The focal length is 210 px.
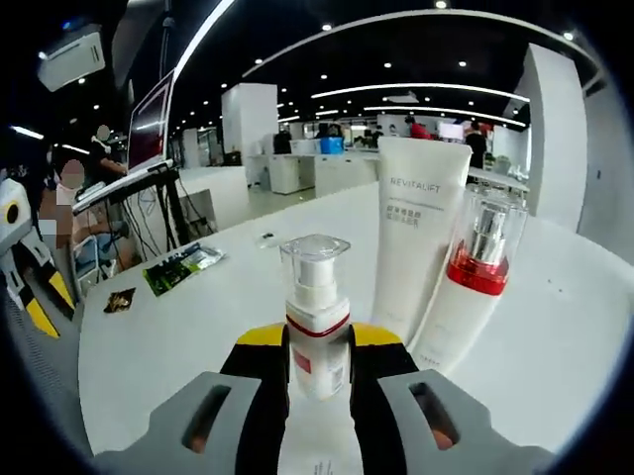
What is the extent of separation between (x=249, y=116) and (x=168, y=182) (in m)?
4.149

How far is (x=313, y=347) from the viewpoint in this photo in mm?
95

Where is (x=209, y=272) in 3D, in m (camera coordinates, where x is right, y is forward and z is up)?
(-0.183, 0.313, -0.065)

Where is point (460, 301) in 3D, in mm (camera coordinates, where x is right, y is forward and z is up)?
(76, 90, -36)

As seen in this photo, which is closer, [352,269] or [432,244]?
[432,244]

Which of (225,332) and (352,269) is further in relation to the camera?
(352,269)

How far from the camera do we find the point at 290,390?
144 millimetres

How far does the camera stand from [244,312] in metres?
0.235

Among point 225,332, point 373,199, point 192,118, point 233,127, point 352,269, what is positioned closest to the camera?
point 225,332

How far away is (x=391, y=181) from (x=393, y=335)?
0.287ft

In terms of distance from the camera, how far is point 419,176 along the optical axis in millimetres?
105

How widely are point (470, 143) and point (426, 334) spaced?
4.399m

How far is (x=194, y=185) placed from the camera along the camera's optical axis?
5.015ft

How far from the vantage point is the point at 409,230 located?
116 millimetres

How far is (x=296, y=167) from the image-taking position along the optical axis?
364.3 centimetres

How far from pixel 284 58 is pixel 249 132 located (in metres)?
1.735

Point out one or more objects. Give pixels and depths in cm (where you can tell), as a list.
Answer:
- small dark sachet (119,300)
- white tube (416,241): 11.4 cm
- green packet (179,268): 31.2 cm
- red-collared bottle (465,288): 8.7 cm
- white table (178,337): 18.4 cm
- pump bottle (317,319): 9.0 cm

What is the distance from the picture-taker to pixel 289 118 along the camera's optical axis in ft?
17.312
